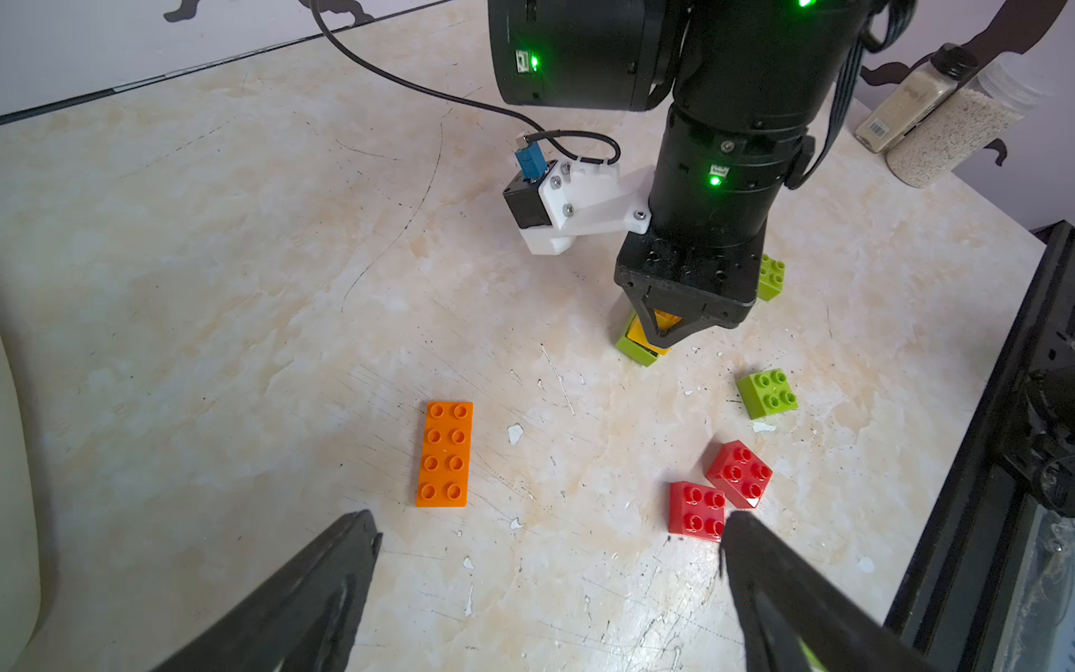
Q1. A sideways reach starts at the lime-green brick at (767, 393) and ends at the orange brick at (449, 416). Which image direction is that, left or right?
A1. Left

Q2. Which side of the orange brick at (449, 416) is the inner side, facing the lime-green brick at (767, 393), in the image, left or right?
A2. Right

